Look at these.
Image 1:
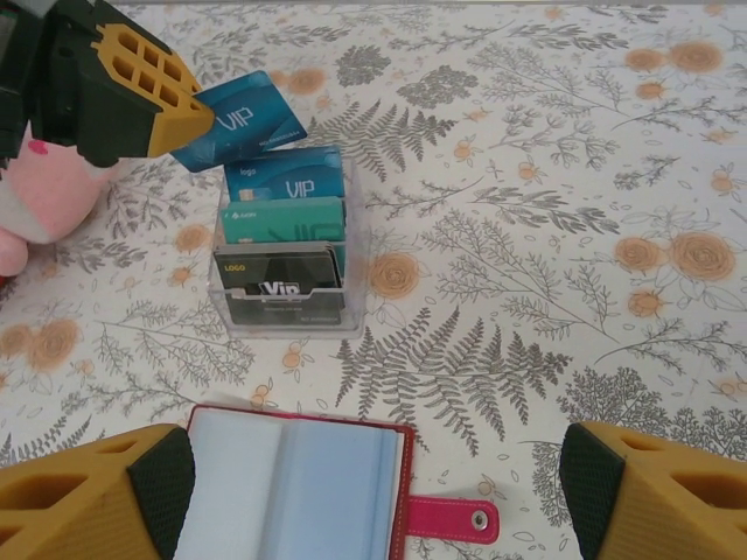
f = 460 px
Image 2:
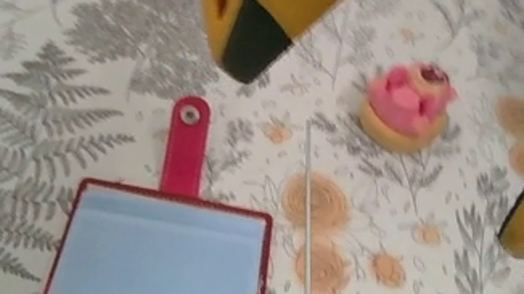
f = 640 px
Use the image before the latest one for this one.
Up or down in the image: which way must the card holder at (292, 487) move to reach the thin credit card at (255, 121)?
Up.
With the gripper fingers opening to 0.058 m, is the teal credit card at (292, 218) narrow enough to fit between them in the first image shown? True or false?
True.
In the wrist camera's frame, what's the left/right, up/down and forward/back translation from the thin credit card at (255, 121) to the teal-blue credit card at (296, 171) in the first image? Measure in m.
Right by 0.015 m, down by 0.016 m, forward by 0.060 m.
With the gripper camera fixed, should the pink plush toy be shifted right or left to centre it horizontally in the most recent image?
Left.
